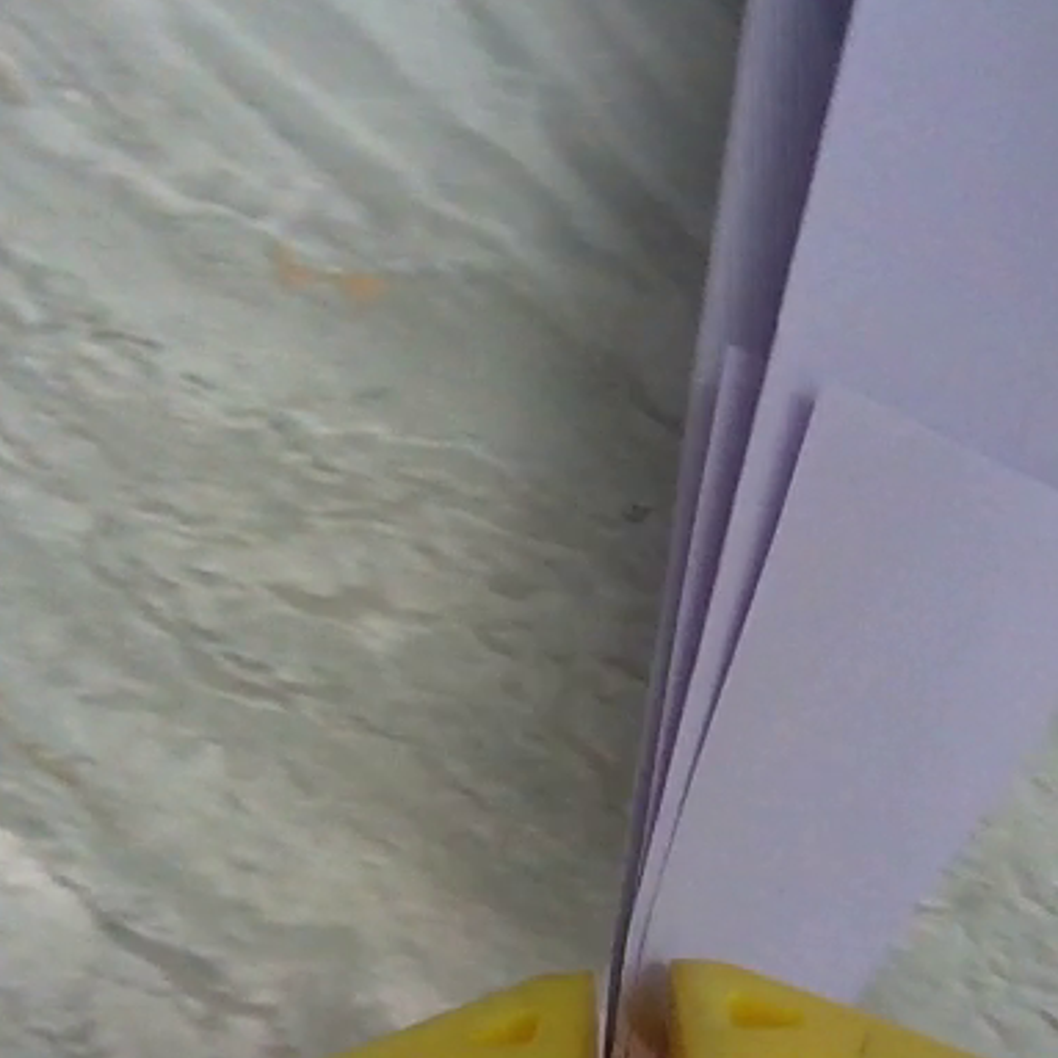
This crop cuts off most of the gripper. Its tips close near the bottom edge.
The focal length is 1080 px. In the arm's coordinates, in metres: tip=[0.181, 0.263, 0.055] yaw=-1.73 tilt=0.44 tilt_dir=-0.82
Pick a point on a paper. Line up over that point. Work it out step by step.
Paper: pixel (993, 153)
Where the gripper would land: (540, 866)
Error right in the picture ≈ 0.058 m
Error up in the picture ≈ 0.087 m
Picture right, in the arm's axes = (cos(yaw), sin(yaw)) = (cos(-1.73), sin(-1.73)) = (-0.159, -0.987)
Picture up, in the arm's axes = (-sin(yaw), cos(yaw)) = (0.987, -0.159)
Move = error right * picture right + error up * picture up = 0.058 * (-0.159, -0.987) + 0.087 * (0.987, -0.159) = (0.077, -0.071) m
Goal = tip + move = (0.181, 0.263) + (0.077, -0.071) = (0.258, 0.192) m
Length of the move = sqrt(0.077^2 + (-0.071)^2) = 0.105 m
Lined up before the move (within 0.02 m)? 0.105 >= 0.02, so no
